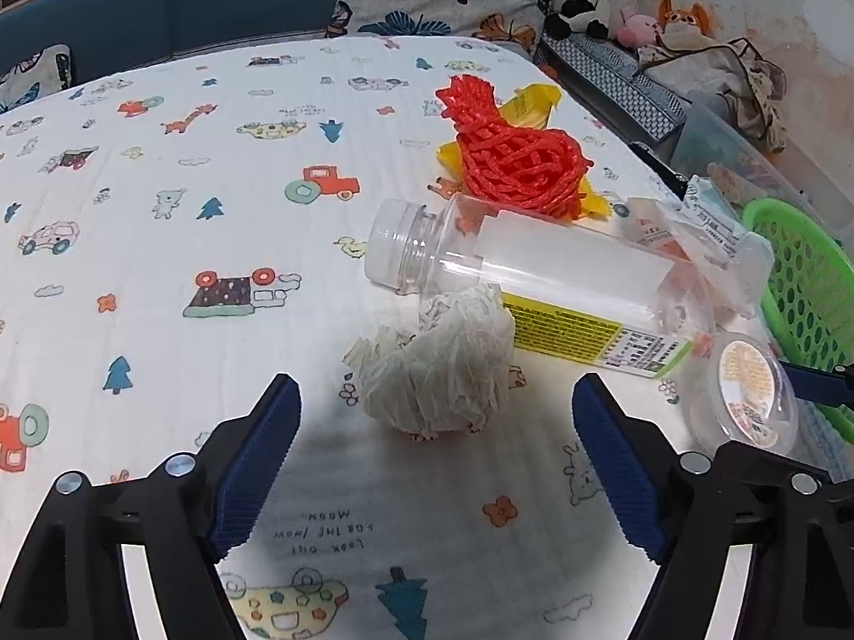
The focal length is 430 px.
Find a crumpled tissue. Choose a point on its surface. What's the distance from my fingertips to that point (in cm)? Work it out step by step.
Where the fingertips would meet: pixel (432, 379), depth ~ 13.1 cm
Crumpled tissue: pixel (435, 369), depth ~ 12.9 cm
Forward = object depth - fingertip depth = 12.9 - 13.1 = -0.2 cm
Right of the fingertips ~ 0.1 cm
Down from the fingertips ~ -0.4 cm
Total distance = sqrt(forward**2 + right**2 + down**2) = sqrt((-0.2)**2 + 0.1**2 + (-0.4)**2) = 0.5 cm
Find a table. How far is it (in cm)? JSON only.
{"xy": [90, 213], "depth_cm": 20.2}
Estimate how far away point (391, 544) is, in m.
0.129
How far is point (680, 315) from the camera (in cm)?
18.6
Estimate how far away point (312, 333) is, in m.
0.182
